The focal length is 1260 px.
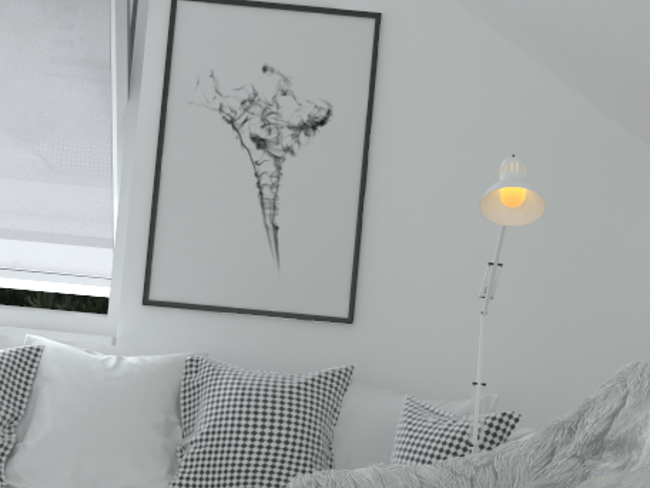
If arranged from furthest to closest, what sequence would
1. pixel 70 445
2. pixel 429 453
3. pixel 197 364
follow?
1. pixel 197 364
2. pixel 70 445
3. pixel 429 453

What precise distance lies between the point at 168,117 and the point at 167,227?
0.38m

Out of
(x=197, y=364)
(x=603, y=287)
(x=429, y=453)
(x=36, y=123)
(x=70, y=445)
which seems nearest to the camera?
(x=429, y=453)

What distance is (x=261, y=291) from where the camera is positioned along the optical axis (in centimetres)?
432

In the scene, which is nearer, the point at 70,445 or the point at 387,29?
the point at 70,445

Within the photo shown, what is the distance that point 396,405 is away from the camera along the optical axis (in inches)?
150

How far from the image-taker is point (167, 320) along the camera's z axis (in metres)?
4.33

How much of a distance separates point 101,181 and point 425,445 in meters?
1.85

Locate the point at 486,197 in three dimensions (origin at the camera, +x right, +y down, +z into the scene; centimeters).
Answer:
(34, -10, 268)

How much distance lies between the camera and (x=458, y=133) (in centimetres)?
436

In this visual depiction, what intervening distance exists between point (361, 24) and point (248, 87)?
1.45 ft

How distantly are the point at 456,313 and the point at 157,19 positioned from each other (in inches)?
56.6

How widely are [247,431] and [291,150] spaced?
110 cm

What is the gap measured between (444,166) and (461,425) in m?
1.20

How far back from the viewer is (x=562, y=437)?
103 inches

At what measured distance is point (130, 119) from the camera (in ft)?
14.9

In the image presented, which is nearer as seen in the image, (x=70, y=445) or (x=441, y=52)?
(x=70, y=445)

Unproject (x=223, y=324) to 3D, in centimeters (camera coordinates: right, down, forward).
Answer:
(-35, 28, 432)

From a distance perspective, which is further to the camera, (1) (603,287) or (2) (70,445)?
(1) (603,287)

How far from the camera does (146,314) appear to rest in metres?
4.33

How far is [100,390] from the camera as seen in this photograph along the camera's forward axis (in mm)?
3816

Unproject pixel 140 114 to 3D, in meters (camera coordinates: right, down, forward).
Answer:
(-0.63, -0.44, 4.40)

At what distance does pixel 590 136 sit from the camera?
14.3 ft
